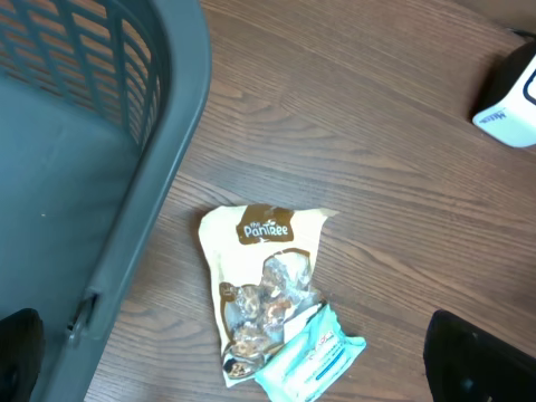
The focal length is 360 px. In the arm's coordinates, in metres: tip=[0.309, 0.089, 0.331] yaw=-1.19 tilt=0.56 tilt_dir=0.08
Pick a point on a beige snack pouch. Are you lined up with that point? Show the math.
Beige snack pouch: pixel (258, 238)
Going straight down, the gripper lands at: (175, 252)
Error right in the picture: about 0.088 m
Error up in the picture: about 0.018 m
Picture right, in the arm's axes = (cos(yaw), sin(yaw)) = (cos(-1.19), sin(-1.19)) = (0.372, -0.928)
Picture up, in the arm's axes = (-sin(yaw), cos(yaw)) = (0.928, 0.372)
Move = error right * picture right + error up * picture up = 0.088 * (0.372, -0.928) + 0.018 * (0.928, 0.372) = (0.049, -0.075) m
New position = tip + move = (0.309, 0.089) + (0.049, -0.075) = (0.358, 0.014) m
Distance to move = sqrt(0.049^2 + (-0.075)^2) = 0.090 m
Lined up (within 0.02 m)? 0.090 >= 0.02, so no
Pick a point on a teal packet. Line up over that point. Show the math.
Teal packet: pixel (315, 357)
Going straight down, the gripper lands at: (175, 252)
Error right in the picture: about 0.159 m
Error up in the picture: about -0.117 m
Picture right, in the arm's axes = (cos(yaw), sin(yaw)) = (cos(-1.19), sin(-1.19)) = (0.372, -0.928)
Picture up, in the arm's axes = (-sin(yaw), cos(yaw)) = (0.928, 0.372)
Move = error right * picture right + error up * picture up = 0.159 * (0.372, -0.928) + (-0.117) * (0.928, 0.372) = (-0.049, -0.191) m
New position = tip + move = (0.309, 0.089) + (-0.049, -0.191) = (0.260, -0.102) m
Distance to move = sqrt((-0.049)^2 + (-0.191)^2) = 0.197 m
Lined up before moving (within 0.02 m)? 0.197 >= 0.02, so no
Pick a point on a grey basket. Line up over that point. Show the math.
Grey basket: pixel (40, 94)
Going straight down, the gripper lands at: (175, 252)
Error right in the picture: about -0.150 m
Error up in the picture: about 0.169 m
Picture right, in the arm's axes = (cos(yaw), sin(yaw)) = (cos(-1.19), sin(-1.19)) = (0.372, -0.928)
Picture up, in the arm's axes = (-sin(yaw), cos(yaw)) = (0.928, 0.372)
Move = error right * picture right + error up * picture up = -0.150 * (0.372, -0.928) + 0.169 * (0.928, 0.372) = (0.101, 0.202) m
New position = tip + move = (0.309, 0.089) + (0.101, 0.202) = (0.410, 0.291) m
Distance to move = sqrt(0.101^2 + 0.202^2) = 0.226 m
Lined up before moving (within 0.02 m)? 0.226 >= 0.02, so no
